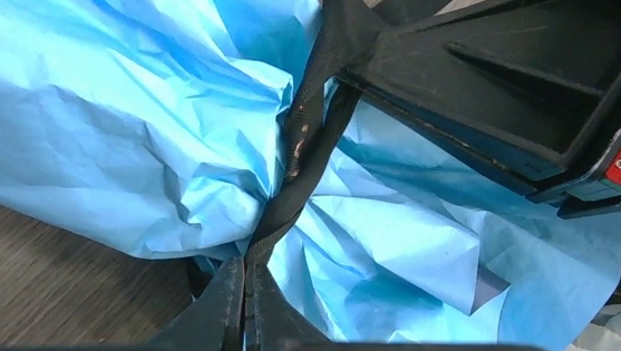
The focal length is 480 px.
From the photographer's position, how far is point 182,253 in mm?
137

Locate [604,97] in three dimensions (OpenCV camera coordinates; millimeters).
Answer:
(80, -21, 145)

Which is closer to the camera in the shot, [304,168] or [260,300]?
[260,300]

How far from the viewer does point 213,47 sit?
12.5 centimetres

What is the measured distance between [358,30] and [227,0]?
42mm

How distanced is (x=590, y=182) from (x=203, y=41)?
0.11 m

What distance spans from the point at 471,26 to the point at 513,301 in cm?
9.5

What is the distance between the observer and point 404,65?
16.6 cm

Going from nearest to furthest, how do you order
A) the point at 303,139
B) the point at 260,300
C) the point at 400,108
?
the point at 260,300 → the point at 303,139 → the point at 400,108

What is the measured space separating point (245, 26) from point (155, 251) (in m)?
0.07

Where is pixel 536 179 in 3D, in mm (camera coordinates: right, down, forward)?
(72, 2, 164)

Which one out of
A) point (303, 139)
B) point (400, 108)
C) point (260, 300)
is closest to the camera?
point (260, 300)

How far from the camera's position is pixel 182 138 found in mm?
122

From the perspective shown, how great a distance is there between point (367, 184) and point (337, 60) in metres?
0.04

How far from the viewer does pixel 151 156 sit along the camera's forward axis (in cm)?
12.3

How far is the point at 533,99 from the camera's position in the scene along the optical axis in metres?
0.16

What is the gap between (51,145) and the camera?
116mm

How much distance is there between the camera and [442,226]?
15.9 cm

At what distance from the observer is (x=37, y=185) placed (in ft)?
0.40

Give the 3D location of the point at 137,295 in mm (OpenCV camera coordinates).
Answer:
(-71, 50, 189)

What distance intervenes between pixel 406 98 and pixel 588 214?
69 mm

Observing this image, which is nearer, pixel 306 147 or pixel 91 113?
pixel 91 113

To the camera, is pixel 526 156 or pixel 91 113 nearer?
pixel 91 113
